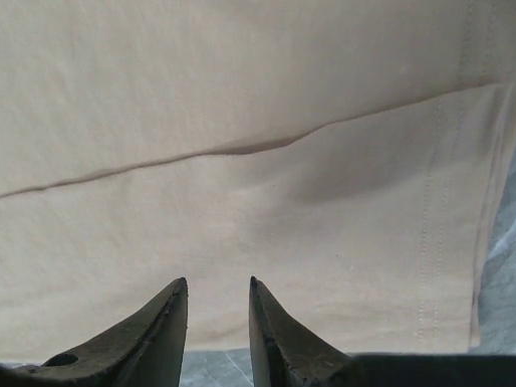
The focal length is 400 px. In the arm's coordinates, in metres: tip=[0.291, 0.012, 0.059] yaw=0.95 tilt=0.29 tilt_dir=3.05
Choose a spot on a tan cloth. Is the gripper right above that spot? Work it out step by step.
Tan cloth: at (92, 101)
Spot straight below the gripper: (235, 218)
Error right in the picture ≈ -0.060 m
Error up in the picture ≈ 0.053 m
Picture right, in the arm's axes = (cos(yaw), sin(yaw)) = (cos(0.95), sin(0.95)) = (0.582, 0.813)
Picture up, in the arm's axes = (-sin(yaw), cos(yaw)) = (-0.813, 0.582)
Move = error right × picture right + error up × picture up = -0.060 × (0.582, 0.813) + 0.053 × (-0.813, 0.582) = (-0.078, -0.018) m
Goal = tip + move = (0.291, 0.012) + (-0.078, -0.018) = (0.213, -0.006) m
Distance to move = √((-0.078)² + (-0.018)²) = 0.080 m
Lined up (within 0.02 m)? 0.080 ≥ 0.02, so no
